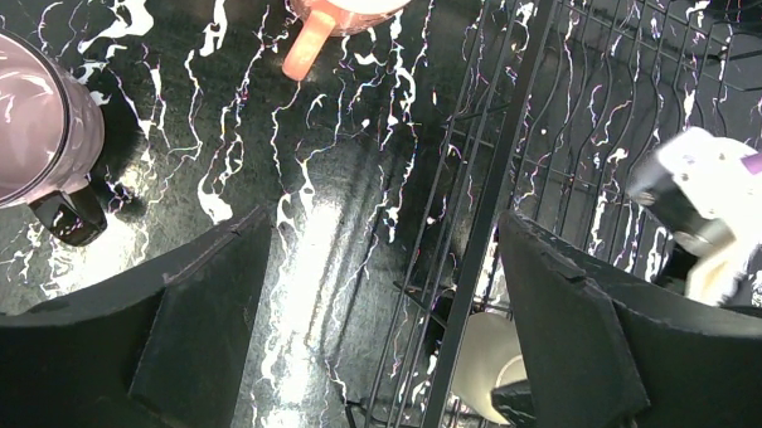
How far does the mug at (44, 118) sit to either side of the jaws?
21.5 cm left
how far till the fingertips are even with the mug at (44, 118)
approximately 13.1 cm
